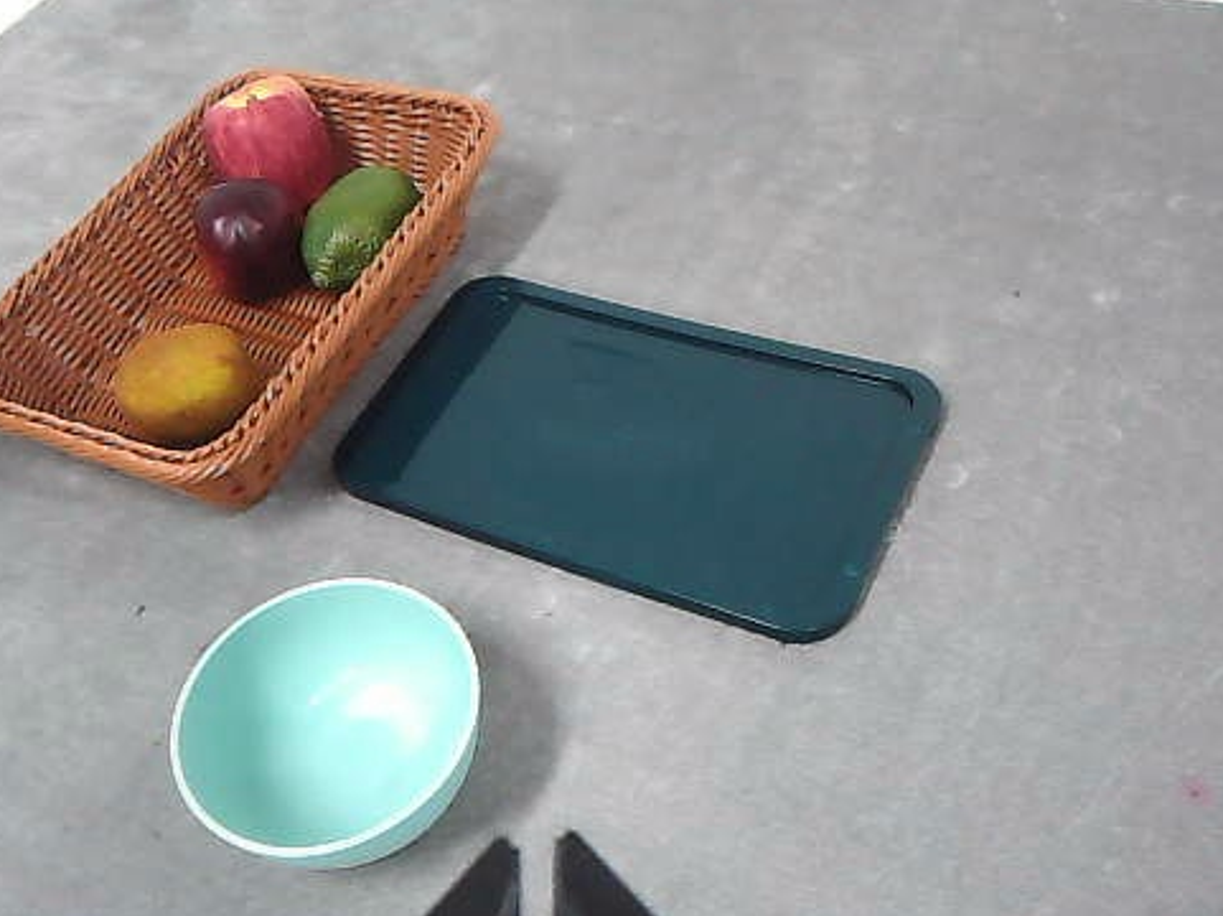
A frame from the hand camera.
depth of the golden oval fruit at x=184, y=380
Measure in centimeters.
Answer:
55.9 cm
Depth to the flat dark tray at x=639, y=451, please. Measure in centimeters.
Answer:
55.6 cm
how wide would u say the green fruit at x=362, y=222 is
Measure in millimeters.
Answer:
43 mm
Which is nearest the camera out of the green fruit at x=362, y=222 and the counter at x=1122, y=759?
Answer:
the counter
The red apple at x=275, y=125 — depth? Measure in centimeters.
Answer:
63.5 cm
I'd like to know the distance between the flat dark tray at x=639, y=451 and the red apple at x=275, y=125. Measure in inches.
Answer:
11.1 in
